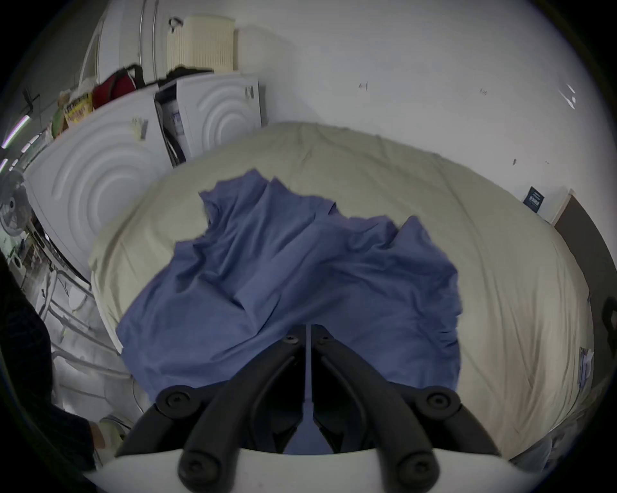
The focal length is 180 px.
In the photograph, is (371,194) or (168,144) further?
(168,144)

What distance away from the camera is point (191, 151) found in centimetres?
60.6

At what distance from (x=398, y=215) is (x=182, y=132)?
2.679 feet

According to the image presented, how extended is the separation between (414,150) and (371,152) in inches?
10.38

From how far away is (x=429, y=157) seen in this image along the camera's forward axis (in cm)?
53.1

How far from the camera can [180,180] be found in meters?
0.34

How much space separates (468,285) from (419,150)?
0.62 m

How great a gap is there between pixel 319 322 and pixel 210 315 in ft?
0.36

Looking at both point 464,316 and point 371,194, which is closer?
point 464,316

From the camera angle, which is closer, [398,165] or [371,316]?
[371,316]

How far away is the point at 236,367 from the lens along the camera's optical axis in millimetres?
138

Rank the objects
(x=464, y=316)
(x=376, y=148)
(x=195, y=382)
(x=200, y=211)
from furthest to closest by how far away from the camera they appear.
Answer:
(x=376, y=148) > (x=200, y=211) > (x=464, y=316) > (x=195, y=382)

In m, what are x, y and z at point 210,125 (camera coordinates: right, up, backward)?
(-0.446, 0.552, -0.633)

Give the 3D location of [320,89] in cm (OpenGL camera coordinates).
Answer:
(6.4, 89.5, -77.8)

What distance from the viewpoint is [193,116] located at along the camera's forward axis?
527 mm

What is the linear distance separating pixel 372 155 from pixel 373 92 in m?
0.63

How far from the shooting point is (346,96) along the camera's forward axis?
0.76m

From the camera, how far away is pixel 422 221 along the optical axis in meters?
0.27

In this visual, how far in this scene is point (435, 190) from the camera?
353mm

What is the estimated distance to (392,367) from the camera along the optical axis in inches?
5.40

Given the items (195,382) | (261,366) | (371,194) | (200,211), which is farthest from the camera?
(371,194)

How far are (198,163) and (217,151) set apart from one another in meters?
0.08

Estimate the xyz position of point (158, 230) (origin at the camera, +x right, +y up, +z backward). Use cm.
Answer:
(-25.5, 2.9, -24.1)
